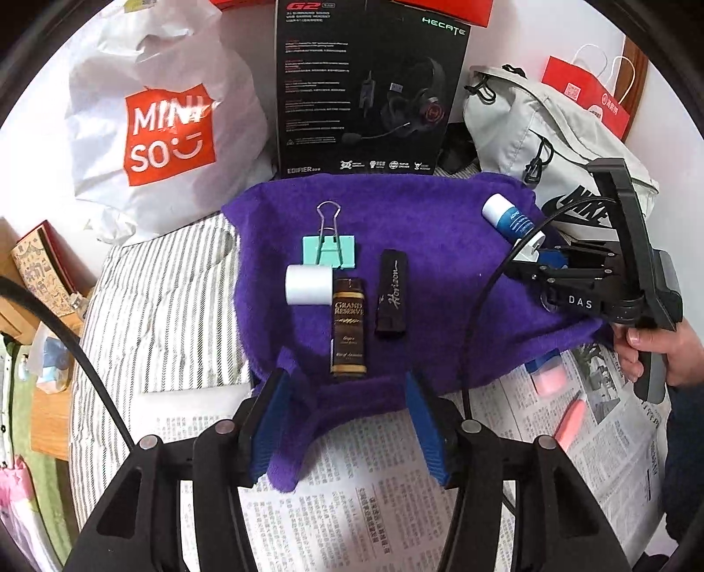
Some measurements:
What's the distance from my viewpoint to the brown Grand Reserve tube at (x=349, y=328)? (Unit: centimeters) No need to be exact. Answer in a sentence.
The z-distance from the camera to the brown Grand Reserve tube at (x=349, y=328) is 18 cm.
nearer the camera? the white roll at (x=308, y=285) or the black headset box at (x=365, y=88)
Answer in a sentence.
Of the two, the white roll at (x=308, y=285) and the black headset box at (x=365, y=88), the one nearest the camera is the white roll.
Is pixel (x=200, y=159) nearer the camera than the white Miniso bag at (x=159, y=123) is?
no
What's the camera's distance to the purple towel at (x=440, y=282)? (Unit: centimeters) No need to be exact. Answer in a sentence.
The purple towel at (x=440, y=282) appears at a camera distance of 22 cm.
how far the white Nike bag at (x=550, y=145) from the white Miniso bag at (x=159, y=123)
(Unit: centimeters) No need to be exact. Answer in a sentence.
Measured in 3D, the distance from the white Nike bag at (x=550, y=145) to the white Miniso bag at (x=159, y=123) is 41 cm.
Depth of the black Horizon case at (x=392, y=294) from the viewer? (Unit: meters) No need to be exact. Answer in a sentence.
The black Horizon case at (x=392, y=294) is at a depth of 0.19 m.
